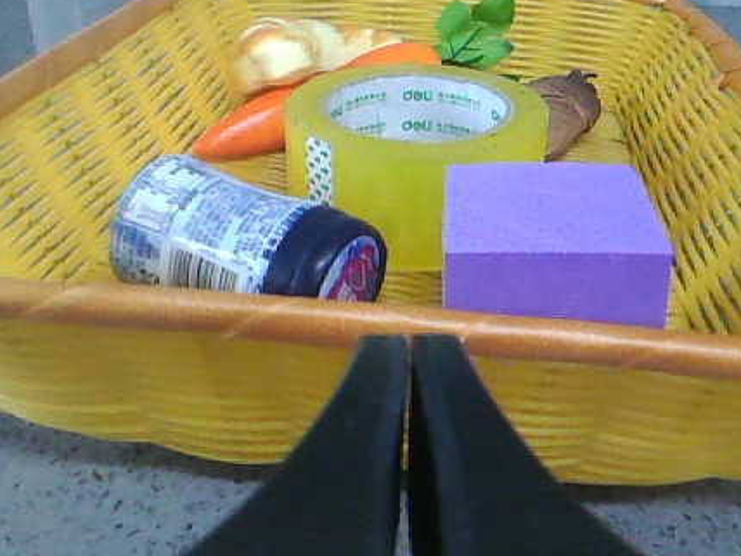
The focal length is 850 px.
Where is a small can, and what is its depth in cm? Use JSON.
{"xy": [244, 232], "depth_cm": 25.8}
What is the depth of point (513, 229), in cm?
23.4
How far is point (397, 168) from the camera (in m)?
0.307
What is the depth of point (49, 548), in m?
0.223
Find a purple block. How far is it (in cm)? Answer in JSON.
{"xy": [556, 241], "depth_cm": 22.8}
